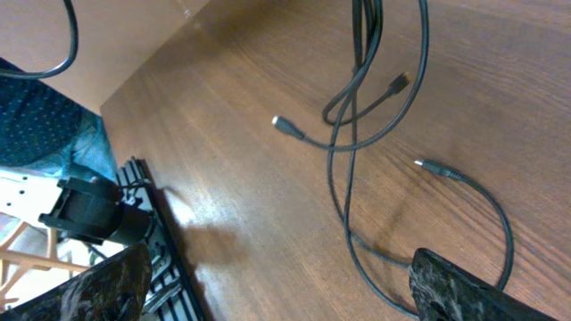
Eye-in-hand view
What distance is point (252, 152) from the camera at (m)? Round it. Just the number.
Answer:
0.50
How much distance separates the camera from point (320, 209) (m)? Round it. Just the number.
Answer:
0.40
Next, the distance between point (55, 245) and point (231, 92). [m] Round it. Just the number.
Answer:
1.66
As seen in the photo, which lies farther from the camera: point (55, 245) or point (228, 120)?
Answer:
point (55, 245)
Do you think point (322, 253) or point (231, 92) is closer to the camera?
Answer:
point (322, 253)
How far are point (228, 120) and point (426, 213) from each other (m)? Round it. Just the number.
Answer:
0.39
